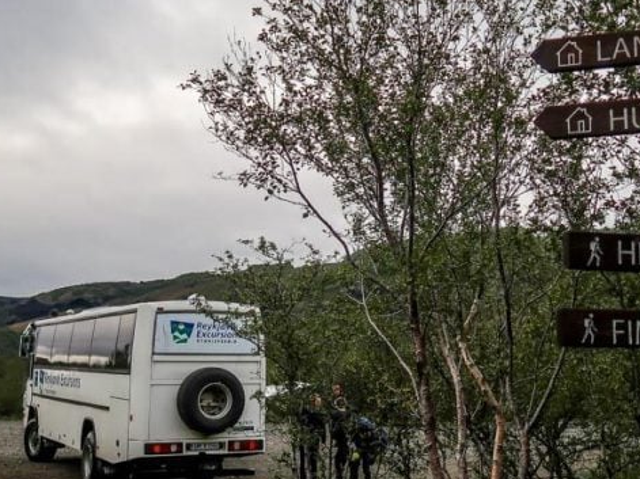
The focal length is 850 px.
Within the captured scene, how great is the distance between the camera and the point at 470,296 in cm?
632

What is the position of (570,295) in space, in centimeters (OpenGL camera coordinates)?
(185, -41, -627)

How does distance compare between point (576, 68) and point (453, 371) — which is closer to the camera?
point (576, 68)

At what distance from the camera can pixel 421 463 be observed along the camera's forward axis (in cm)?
800

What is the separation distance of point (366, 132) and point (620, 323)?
2419 millimetres

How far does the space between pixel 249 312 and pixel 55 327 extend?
12.5 m

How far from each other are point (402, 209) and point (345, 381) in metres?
2.20

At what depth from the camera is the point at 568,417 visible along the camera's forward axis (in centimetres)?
822

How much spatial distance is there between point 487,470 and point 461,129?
3.63m

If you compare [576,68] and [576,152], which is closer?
[576,68]

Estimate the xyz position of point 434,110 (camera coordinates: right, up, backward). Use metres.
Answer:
(0.81, 0.91, -5.95)

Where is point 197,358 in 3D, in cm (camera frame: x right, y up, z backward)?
(-214, -209, -1522)

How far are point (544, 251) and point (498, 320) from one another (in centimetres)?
90

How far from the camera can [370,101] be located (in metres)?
5.75

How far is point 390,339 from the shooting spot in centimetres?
740

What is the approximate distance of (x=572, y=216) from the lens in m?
5.98

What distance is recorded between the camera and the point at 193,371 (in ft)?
49.8

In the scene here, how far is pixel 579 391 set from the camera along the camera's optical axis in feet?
25.4

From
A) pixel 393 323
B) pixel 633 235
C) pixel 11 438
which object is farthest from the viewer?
pixel 11 438

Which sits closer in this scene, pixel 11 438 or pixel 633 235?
pixel 633 235

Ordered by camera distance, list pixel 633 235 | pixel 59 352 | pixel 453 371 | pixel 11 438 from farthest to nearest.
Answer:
pixel 11 438
pixel 59 352
pixel 453 371
pixel 633 235

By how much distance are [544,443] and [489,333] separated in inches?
64.3

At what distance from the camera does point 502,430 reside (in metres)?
5.09
